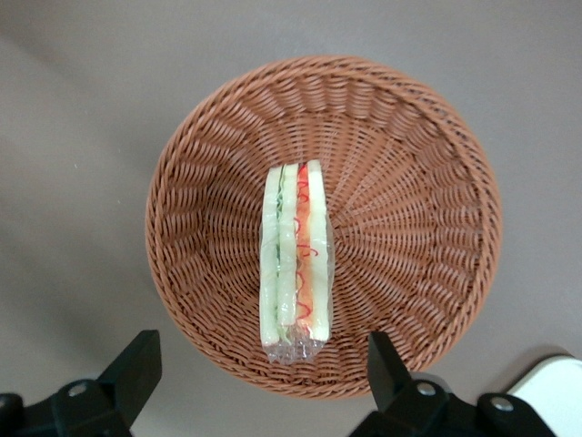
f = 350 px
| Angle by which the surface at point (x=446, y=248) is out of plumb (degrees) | 30° |
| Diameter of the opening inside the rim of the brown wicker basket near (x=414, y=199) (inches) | 11 in |
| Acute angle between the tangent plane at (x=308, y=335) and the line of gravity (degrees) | 79° |
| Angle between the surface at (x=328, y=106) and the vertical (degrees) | 34° |
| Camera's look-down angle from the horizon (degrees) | 78° |
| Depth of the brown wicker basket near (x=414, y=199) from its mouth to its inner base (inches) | 2 in |
